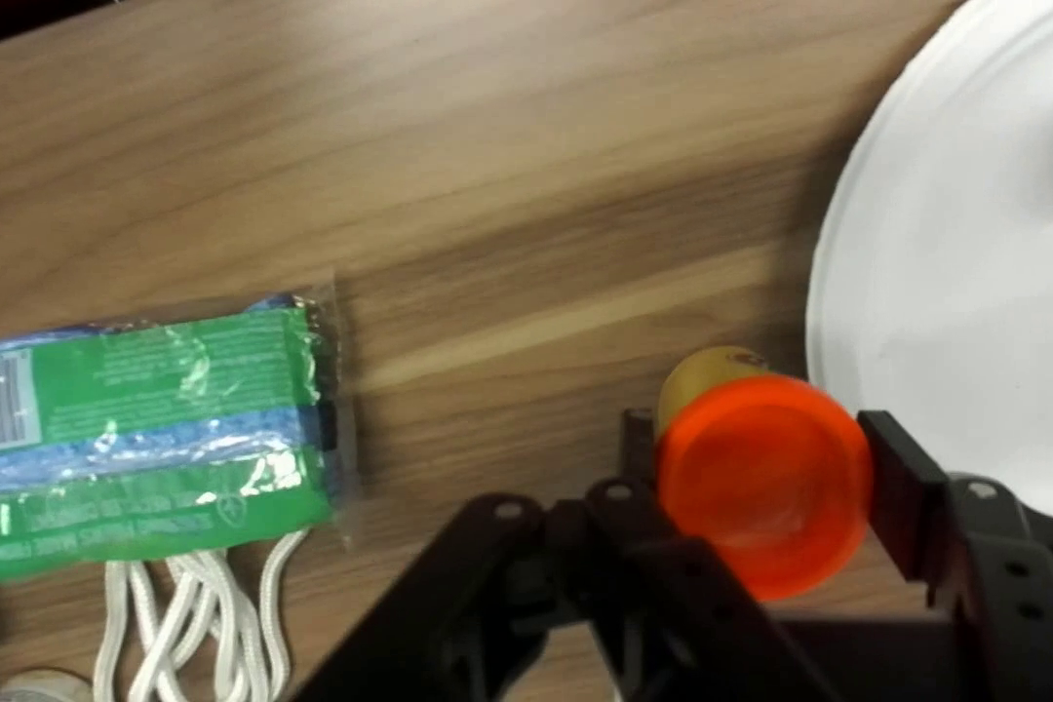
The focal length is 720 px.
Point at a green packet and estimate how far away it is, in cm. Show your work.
Position in the image: (171, 442)
Opposite edges: (147, 327), (180, 553)
Size in pixels = √((180 − 147)² + (553 − 327)²) = 228 px
Actual size ≈ 6.9 cm
Distance = focal length × actual size / size in pixels = 720 × 6.9 / 228 = 21.8 cm
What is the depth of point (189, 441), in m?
0.209
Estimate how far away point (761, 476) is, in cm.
16.2
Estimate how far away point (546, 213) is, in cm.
22.3
